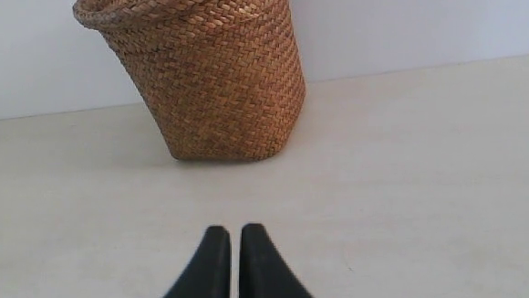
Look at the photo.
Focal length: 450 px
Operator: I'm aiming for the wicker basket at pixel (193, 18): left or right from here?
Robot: left
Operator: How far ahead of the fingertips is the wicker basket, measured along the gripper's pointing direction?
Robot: roughly 34.3 centimeters
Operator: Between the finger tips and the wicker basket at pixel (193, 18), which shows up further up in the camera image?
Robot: the wicker basket at pixel (193, 18)
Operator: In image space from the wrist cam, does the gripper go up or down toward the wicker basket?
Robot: up
